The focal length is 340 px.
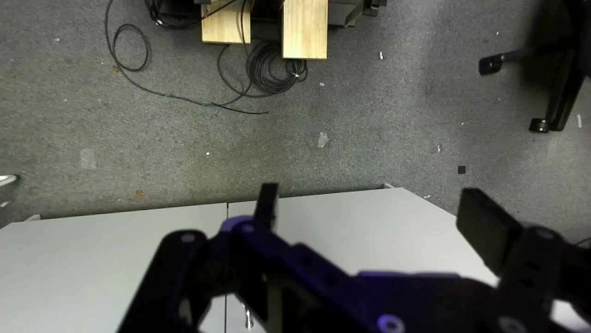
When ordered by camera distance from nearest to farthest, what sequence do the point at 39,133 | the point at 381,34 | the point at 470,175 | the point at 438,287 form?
the point at 438,287 → the point at 39,133 → the point at 381,34 → the point at 470,175

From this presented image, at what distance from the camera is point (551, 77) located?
4.960ft

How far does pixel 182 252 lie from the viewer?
0.332 feet

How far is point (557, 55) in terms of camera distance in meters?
1.485

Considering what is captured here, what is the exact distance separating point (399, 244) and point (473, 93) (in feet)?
3.061

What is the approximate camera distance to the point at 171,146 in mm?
1147

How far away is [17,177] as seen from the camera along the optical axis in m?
1.066

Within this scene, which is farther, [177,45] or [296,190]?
[296,190]

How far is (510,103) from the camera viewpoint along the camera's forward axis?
4.882ft

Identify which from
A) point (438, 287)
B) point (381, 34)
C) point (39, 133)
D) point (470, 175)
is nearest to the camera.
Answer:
point (438, 287)

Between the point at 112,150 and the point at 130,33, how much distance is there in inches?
14.69

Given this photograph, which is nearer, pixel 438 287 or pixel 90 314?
pixel 438 287

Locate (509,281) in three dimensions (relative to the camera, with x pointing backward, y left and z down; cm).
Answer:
(-8.5, -5.3, 2.9)

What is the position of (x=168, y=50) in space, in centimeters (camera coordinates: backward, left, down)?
(-109.0, 41.5, -37.5)

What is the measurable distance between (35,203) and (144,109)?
0.461 metres

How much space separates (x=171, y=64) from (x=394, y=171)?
949mm

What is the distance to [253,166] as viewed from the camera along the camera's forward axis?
1.261 metres

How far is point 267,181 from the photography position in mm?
1290

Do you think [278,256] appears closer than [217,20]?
Yes

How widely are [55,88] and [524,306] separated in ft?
4.187

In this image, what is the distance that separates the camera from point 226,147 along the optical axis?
3.973ft

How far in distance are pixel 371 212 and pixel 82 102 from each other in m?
0.964

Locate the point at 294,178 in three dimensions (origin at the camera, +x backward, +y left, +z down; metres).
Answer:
(-1.323, 0.014, 0.045)
